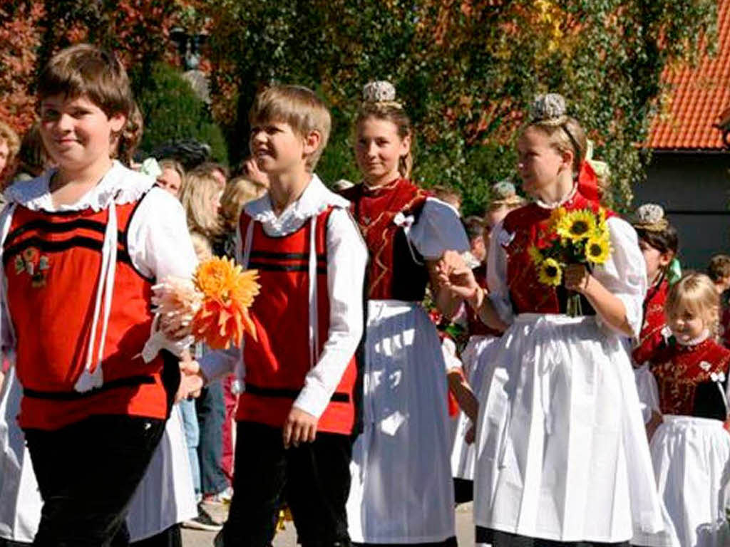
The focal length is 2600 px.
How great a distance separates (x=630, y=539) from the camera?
35.4 ft

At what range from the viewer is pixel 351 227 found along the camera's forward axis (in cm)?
909

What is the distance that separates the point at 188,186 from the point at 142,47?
54.3 feet

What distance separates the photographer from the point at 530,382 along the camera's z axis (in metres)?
10.7

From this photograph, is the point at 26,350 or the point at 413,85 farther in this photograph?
the point at 413,85

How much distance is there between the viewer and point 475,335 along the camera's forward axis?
16.0 m

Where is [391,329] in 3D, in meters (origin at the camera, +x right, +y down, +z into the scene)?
(0.11, 0.23, 10.69)

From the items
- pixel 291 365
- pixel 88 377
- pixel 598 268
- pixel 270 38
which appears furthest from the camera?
pixel 270 38

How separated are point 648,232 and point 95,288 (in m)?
7.94

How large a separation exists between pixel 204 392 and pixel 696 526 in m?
3.06

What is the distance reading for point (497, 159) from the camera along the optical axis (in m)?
30.1

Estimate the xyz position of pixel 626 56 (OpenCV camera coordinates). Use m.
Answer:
(3.20, -2.66, 31.91)

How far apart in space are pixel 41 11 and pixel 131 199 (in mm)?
23201

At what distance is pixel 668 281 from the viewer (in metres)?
16.4

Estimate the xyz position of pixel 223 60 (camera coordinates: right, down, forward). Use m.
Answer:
(-1.58, -2.38, 29.08)

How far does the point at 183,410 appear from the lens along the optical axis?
46.6 ft

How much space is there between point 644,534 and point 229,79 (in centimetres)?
1825

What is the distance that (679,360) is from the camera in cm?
1350

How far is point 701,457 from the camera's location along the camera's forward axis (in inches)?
539

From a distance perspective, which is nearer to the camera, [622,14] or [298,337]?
[298,337]

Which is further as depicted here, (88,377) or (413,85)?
(413,85)

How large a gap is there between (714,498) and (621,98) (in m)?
18.8

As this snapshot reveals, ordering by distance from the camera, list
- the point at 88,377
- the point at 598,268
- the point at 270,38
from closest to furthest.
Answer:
1. the point at 88,377
2. the point at 598,268
3. the point at 270,38
